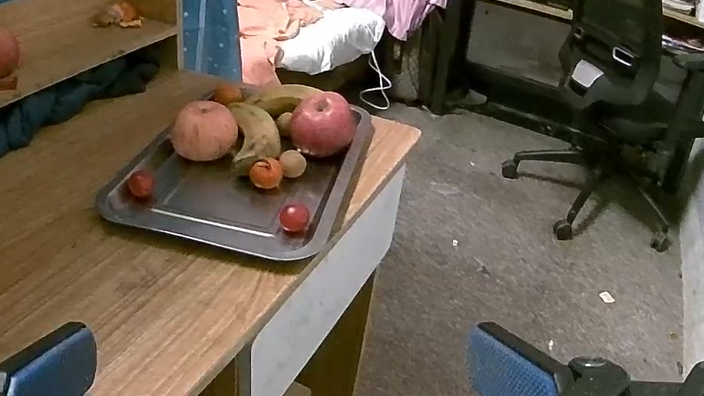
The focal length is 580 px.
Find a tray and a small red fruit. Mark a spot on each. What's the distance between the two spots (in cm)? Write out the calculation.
Tray: at (199, 202), depth ≈ 52.9 cm
Small red fruit: at (294, 216), depth ≈ 48.7 cm
Gap across the image ≈ 8.7 cm
Depth gap = 52.9 - 48.7 = 4.2 cm
Distance = sqrt(gap across the image^2 + depth gap^2) = sqrt(8.7^2 + 4.2^2) = 9.7 cm
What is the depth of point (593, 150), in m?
2.056
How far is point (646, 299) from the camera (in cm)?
150.2
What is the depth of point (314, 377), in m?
0.893
